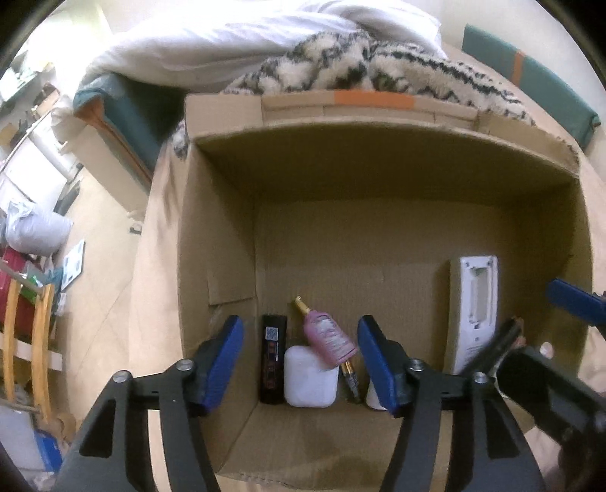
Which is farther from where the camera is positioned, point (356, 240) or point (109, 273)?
point (109, 273)

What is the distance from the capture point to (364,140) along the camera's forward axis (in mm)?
102

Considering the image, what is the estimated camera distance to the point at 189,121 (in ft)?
0.314

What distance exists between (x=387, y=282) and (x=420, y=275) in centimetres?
3.1

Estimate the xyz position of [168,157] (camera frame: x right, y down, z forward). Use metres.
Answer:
(-0.235, -0.179, 0.340)

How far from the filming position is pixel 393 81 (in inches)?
9.03

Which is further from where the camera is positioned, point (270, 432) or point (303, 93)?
point (303, 93)

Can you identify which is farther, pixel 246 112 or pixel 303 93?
pixel 303 93

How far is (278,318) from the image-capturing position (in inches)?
7.05

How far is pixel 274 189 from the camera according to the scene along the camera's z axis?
164 millimetres

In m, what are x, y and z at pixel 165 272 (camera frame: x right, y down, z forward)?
(-0.158, 0.018, 0.242)

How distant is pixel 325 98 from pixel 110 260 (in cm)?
117.5

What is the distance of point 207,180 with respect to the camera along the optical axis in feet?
0.367

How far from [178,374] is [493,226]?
0.268 metres

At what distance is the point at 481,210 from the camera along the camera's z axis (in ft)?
0.575

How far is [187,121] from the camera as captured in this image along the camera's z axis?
0.094m

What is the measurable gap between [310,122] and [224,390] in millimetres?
119

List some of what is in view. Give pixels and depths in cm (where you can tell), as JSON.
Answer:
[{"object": "battery", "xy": [350, 377], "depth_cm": 17.1}, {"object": "white case", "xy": [311, 374], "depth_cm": 16.1}, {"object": "QR label", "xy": [272, 333], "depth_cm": 17.7}, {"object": "open cardboard box", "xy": [227, 234], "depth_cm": 14.0}, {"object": "pink bottle", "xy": [329, 338], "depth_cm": 15.7}, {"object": "white duvet", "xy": [264, 41]}]
